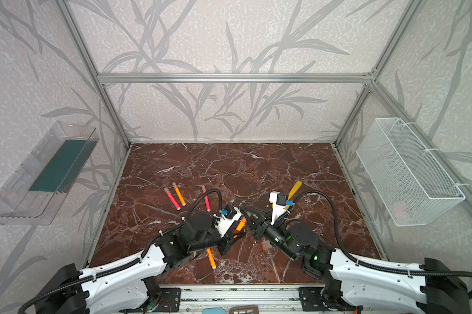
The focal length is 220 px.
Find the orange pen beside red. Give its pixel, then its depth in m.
(175, 184), 1.050 m
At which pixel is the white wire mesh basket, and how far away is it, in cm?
(416, 186), 63.4 cm
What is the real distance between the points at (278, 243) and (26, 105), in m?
0.824
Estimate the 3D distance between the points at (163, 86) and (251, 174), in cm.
58.8
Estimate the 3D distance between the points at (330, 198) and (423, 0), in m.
0.779
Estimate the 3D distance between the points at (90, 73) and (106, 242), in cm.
69.7
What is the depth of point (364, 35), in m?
0.854
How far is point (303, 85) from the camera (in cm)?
103.0
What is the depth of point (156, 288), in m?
0.666
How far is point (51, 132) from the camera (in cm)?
72.9
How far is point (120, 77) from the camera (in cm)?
96.1
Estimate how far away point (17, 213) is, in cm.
61.8
